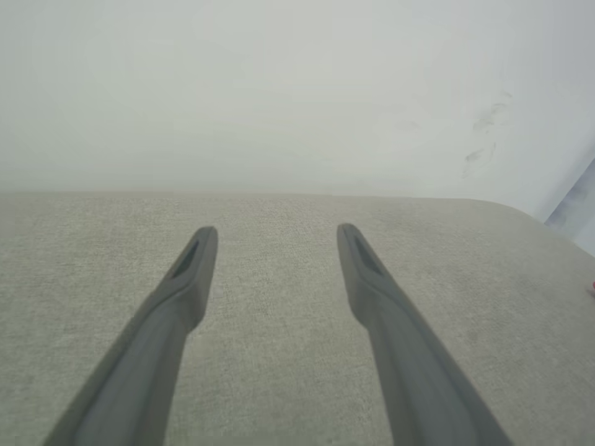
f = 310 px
depth to the point at (367,103): 558 mm
the point at (64,81) z-depth: 397 mm
the point at (88,202) distance to camera: 290 mm
depth at the point at (372,154): 630 mm
the point at (457,76)/the point at (175,235) closer to camera: the point at (175,235)
the point at (180,220) distance to camera: 292 mm
